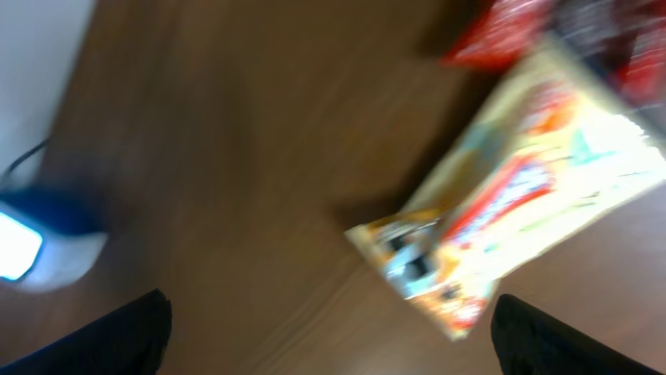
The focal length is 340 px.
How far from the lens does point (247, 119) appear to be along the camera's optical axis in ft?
1.146

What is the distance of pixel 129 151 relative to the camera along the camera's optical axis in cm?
40.6

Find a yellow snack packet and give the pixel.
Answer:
(510, 220)

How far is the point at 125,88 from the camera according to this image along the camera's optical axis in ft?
1.278

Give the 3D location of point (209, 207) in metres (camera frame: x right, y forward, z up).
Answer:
(-0.137, 0.385, -0.024)

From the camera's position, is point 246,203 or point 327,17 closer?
point 327,17

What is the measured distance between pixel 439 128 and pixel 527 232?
0.357 ft

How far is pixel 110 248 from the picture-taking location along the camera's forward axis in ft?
1.468

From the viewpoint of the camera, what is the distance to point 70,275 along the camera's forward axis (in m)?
0.438

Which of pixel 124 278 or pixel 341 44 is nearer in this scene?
pixel 341 44

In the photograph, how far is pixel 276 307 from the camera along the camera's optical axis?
15.10 inches

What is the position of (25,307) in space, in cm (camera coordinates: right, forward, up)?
(-48.4, 53.2, -19.2)

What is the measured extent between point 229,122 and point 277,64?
3.16 inches

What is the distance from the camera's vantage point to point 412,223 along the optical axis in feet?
0.895

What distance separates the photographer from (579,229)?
0.277m

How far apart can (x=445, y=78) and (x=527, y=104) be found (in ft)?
0.241

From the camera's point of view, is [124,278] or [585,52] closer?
[585,52]

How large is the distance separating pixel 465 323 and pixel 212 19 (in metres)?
0.372
